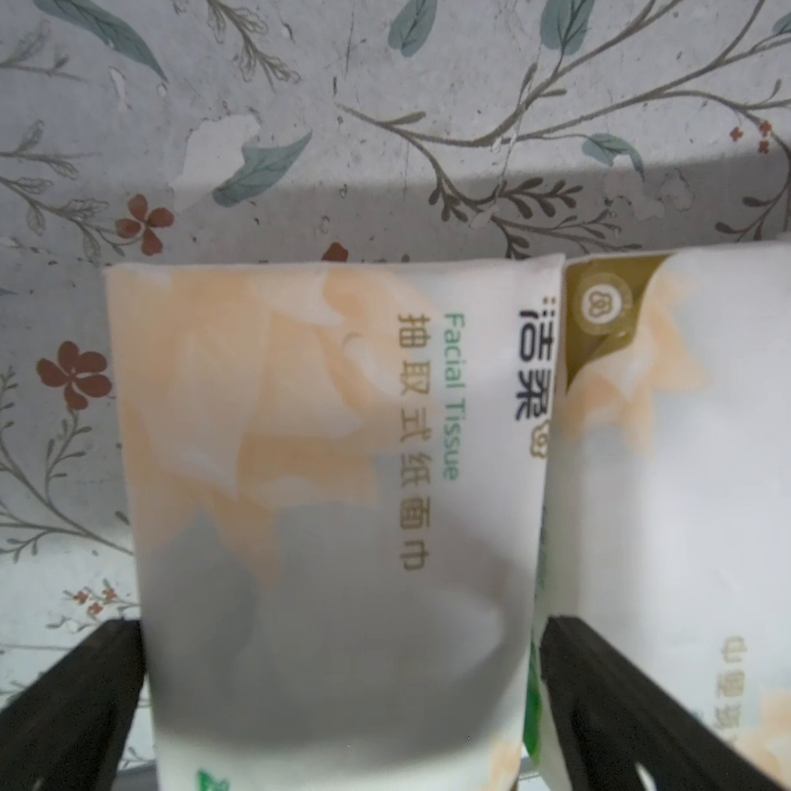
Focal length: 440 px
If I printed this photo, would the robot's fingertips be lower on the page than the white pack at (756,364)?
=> Yes
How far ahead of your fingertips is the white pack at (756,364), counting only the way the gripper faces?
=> Approximately 0.02 m
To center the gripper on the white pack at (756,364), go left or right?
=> Right
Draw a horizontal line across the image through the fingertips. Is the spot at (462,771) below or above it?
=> Below
